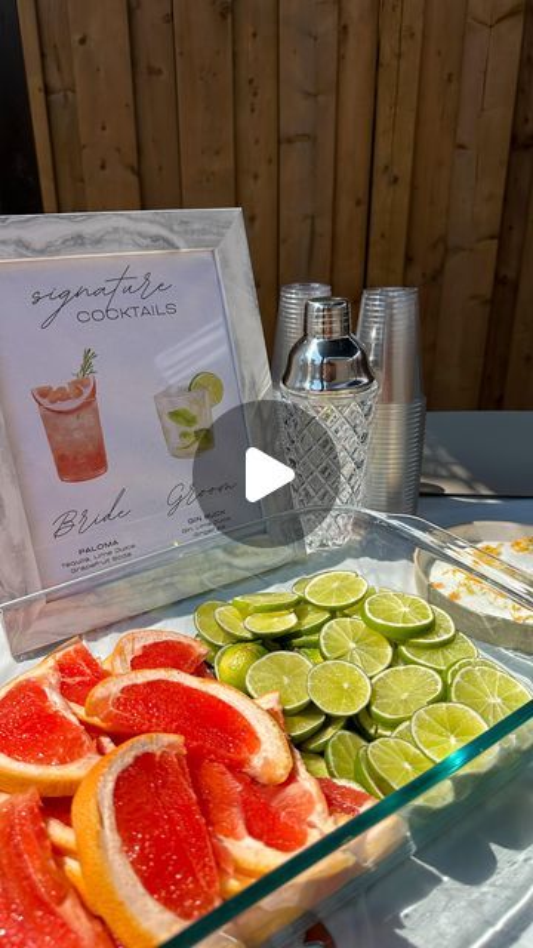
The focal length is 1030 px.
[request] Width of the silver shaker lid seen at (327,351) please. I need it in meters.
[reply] 0.074 meters
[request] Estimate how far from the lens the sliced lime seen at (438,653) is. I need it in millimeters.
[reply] 698 millimeters
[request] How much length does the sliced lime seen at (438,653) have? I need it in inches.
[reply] 2.0 inches
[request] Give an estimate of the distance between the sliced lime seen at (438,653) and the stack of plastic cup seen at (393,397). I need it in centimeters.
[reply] 24.8 centimeters
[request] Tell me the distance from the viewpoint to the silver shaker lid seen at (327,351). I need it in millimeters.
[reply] 811 millimeters
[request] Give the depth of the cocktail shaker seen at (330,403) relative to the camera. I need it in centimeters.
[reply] 84.0 centimeters
